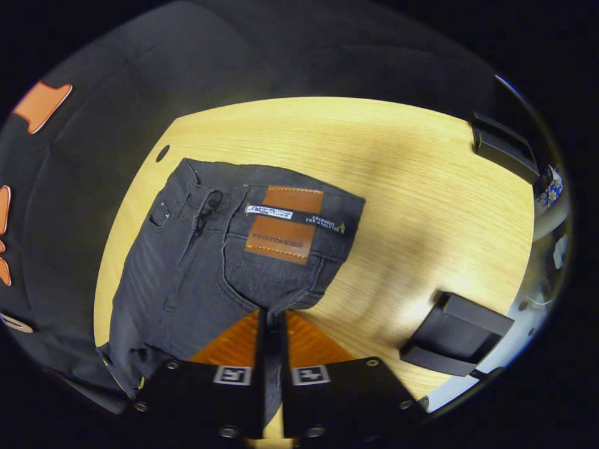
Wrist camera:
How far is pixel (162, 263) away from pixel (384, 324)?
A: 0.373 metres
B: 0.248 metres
B
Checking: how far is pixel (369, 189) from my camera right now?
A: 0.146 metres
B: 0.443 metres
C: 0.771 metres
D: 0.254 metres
A
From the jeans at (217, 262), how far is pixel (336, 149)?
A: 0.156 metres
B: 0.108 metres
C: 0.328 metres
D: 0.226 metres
A
